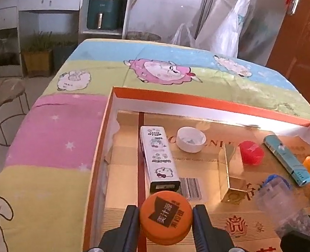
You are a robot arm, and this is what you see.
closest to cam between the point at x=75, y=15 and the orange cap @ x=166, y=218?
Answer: Of the two, the point at x=75, y=15 and the orange cap @ x=166, y=218, the one nearest the camera is the orange cap @ x=166, y=218.
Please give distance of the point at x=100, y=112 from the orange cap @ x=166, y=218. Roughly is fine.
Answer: The distance separating the point at x=100, y=112 and the orange cap @ x=166, y=218 is roughly 7 inches.
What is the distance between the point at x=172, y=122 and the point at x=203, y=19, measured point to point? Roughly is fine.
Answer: Measured point to point, the point at x=172, y=122 and the point at x=203, y=19 are 71 inches apart.
